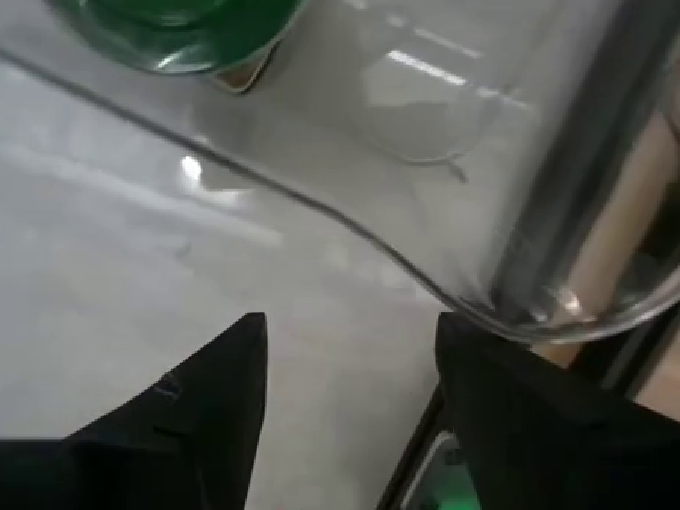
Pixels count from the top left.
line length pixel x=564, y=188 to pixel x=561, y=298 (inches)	1.9
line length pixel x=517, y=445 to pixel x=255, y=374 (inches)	1.7
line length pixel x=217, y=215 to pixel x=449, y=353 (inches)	5.1
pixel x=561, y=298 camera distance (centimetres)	21.6
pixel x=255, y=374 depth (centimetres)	8.7
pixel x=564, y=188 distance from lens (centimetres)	20.4
